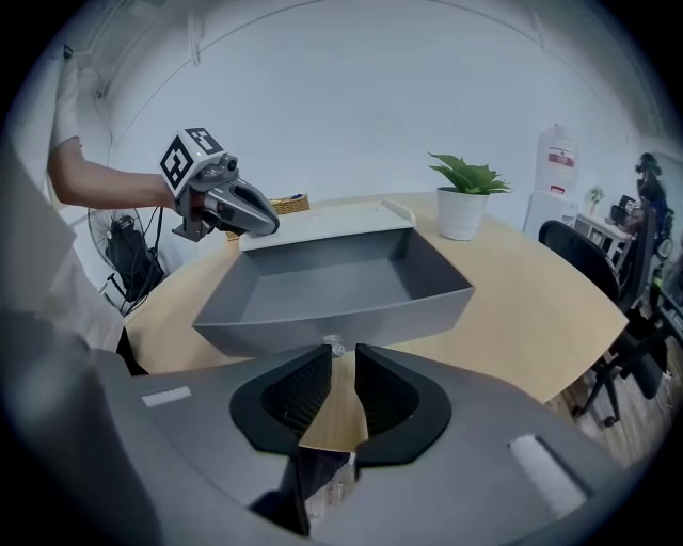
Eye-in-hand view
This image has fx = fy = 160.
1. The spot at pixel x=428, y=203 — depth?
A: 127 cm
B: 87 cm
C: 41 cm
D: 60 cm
D
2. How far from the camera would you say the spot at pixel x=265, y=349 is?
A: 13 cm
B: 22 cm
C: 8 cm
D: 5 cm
A
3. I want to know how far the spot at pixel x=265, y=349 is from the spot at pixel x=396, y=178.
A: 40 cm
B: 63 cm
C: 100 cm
C
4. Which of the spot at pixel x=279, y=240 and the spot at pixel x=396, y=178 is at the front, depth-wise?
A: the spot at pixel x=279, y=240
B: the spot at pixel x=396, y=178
A
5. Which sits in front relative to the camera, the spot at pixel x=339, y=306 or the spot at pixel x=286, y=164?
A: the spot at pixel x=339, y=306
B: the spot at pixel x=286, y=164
A
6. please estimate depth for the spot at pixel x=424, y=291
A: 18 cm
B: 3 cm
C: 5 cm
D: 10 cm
A
